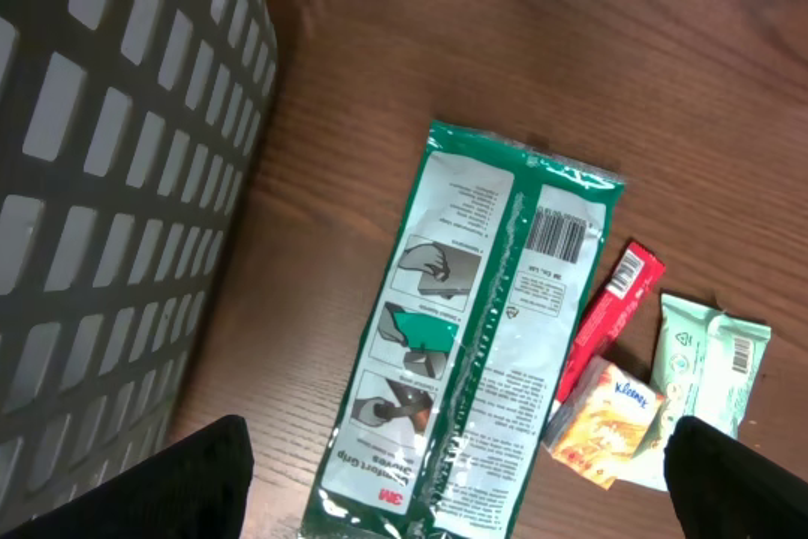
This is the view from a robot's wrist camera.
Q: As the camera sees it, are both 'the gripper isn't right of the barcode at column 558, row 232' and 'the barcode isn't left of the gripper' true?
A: yes
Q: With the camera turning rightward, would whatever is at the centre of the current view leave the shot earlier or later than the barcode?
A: earlier
